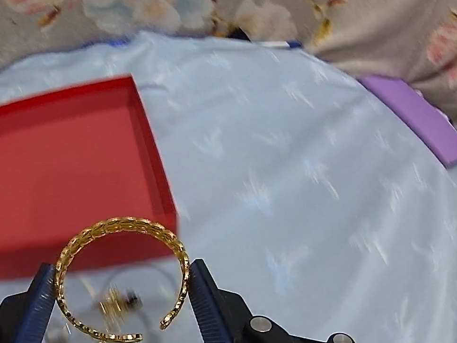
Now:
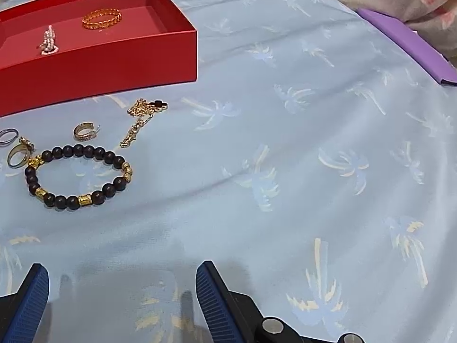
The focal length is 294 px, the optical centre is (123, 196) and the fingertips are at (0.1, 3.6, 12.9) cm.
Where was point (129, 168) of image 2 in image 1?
out of view
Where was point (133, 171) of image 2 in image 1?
out of view
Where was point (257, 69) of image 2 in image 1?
[249, 227]
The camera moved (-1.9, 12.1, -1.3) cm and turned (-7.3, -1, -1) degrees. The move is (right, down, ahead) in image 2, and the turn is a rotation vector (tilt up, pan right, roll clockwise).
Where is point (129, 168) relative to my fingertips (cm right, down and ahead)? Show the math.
Match in image 1: out of view, so can't triangulate
Depth by eye: about 18.6 cm
Right of the camera = (x - centre x) * depth / focal length = (129 - 123) * 18.6 / 294 = 0.4 cm
Down from the camera = (y - centre y) * depth / focal length = (168 - 196) * 18.6 / 294 = -1.8 cm
From the fingertips = (right, down, depth) - fingertips = (0.4, -1.8, 18.6) - (0.1, 3.6, 12.9) = (0.3, -5.4, 5.7) cm
Between the fingers? no
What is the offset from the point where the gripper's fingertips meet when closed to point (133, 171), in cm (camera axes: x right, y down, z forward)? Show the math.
Match in image 1: out of view, so can't triangulate
Depth by eye: about 18.9 cm
Right of the camera = (x - centre x) * depth / focal length = (133 - 123) * 18.9 / 294 = 0.6 cm
Down from the camera = (y - centre y) * depth / focal length = (171 - 196) * 18.9 / 294 = -1.6 cm
From the fingertips = (right, down, depth) - fingertips = (0.6, -1.6, 18.9) - (0.1, 3.6, 12.9) = (0.5, -5.2, 6.0) cm
Between the fingers? no
